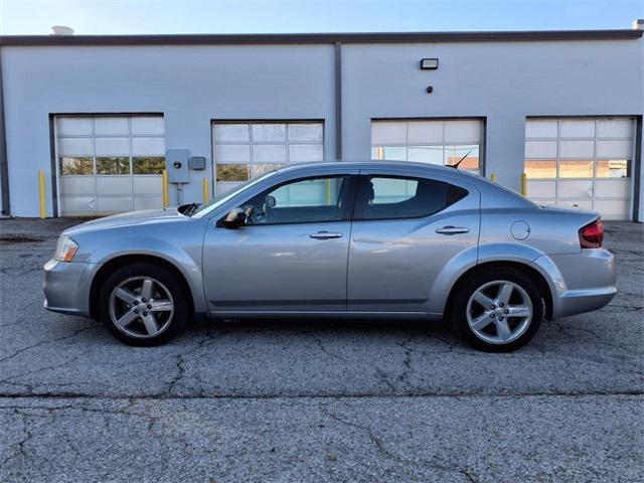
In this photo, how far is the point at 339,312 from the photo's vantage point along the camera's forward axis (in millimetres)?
4520

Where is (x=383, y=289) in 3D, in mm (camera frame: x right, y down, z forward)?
(510, 394, 4434)

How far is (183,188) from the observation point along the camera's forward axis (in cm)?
1491

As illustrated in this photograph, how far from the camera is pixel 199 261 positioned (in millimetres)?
4418

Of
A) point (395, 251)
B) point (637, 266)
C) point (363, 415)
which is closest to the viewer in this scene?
point (363, 415)

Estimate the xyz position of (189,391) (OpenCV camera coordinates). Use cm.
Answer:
(-89, 102, 363)

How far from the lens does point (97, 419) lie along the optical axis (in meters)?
3.21

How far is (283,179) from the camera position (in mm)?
4633

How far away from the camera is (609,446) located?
292 cm

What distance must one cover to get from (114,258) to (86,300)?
1.40ft

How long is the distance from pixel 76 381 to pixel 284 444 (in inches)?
69.2

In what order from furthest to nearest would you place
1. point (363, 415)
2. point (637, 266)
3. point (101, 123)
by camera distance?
point (101, 123)
point (637, 266)
point (363, 415)

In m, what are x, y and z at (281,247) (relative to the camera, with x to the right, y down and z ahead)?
(-0.33, 0.05, 4.41)

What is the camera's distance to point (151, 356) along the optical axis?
14.1 feet

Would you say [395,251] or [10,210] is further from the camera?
[10,210]

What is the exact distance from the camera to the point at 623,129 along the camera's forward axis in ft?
49.7

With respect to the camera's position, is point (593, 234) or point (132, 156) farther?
point (132, 156)

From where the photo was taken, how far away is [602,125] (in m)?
15.1

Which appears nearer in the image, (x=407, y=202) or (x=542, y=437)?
(x=542, y=437)

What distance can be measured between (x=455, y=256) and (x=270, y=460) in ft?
7.64

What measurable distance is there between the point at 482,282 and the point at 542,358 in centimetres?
77

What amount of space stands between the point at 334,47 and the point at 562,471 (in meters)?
13.6

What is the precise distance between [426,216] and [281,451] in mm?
2353
